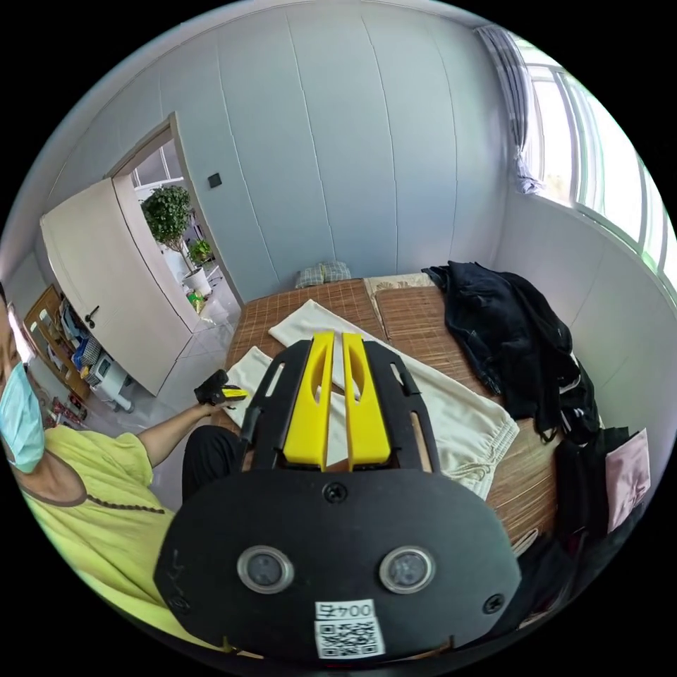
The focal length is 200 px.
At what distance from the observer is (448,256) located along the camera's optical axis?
49.06 inches

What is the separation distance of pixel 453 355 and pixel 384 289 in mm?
453

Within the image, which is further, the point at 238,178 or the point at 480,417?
the point at 238,178

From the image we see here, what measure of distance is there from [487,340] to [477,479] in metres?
0.441

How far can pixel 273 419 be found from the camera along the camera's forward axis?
2.76 inches

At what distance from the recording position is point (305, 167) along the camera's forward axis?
0.875 metres

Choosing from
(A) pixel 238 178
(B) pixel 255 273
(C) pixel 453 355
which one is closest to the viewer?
(C) pixel 453 355

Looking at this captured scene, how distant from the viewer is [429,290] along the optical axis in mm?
884

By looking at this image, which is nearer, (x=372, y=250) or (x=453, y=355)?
(x=453, y=355)

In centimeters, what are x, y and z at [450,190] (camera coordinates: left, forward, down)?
(-69.2, 90.1, -96.4)

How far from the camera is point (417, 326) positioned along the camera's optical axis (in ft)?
2.455

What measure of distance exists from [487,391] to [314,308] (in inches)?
29.28

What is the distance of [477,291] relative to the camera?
2.160 feet

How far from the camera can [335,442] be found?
498 mm

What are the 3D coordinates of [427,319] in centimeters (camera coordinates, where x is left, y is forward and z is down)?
(-35.5, 76.6, -10.2)

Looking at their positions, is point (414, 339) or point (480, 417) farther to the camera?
point (414, 339)

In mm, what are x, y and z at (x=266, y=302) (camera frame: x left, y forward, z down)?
(386, 966, -215)

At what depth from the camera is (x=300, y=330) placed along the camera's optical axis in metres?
0.797

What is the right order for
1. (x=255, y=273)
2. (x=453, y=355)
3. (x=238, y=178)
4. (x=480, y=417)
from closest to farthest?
1. (x=480, y=417)
2. (x=453, y=355)
3. (x=238, y=178)
4. (x=255, y=273)

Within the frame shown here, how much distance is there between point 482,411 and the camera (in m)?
0.465

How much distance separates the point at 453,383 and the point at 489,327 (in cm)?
25.6

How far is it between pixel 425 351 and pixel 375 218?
94.1 cm

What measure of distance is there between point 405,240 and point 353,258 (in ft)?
1.256
